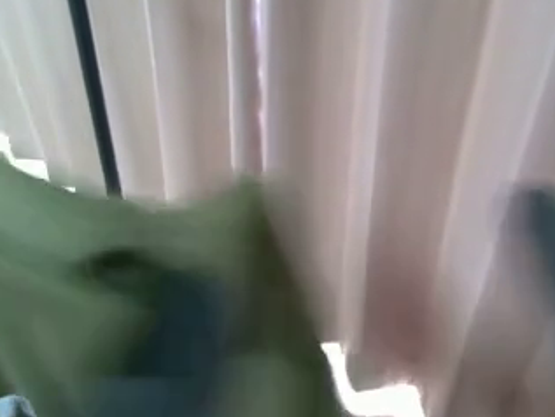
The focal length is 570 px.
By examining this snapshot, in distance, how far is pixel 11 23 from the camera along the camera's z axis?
39.92 inches

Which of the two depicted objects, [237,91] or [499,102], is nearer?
[499,102]

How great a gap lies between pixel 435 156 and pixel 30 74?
0.770 m

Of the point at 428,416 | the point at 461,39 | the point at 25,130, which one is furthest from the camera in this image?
the point at 25,130

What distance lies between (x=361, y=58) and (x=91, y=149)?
2.186 ft

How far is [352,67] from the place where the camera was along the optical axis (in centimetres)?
69.7

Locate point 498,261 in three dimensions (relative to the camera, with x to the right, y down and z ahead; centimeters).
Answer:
(29.4, 7.1, 72.6)

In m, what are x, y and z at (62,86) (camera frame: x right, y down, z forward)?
(-0.382, -0.218, 1.084)

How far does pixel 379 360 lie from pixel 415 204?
0.358m

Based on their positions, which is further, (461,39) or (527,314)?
(527,314)

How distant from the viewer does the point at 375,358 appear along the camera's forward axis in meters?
0.968

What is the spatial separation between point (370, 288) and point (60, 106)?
2.192 feet

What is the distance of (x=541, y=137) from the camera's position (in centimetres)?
59.8

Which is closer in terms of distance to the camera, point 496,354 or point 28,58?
point 496,354

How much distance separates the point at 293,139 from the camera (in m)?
0.775

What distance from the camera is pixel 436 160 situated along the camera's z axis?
0.660 meters

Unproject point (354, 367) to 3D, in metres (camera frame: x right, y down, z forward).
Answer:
(0.143, 0.291, 1.024)

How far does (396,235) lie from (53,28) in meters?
0.666

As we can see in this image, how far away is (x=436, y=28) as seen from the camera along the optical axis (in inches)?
22.82

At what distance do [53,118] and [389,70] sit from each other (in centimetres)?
72.7

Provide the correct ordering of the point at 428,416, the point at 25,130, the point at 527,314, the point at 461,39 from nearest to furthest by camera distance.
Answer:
the point at 461,39 < the point at 527,314 < the point at 428,416 < the point at 25,130

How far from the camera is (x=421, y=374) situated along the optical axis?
3.045 feet

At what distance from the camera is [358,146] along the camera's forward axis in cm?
76.3
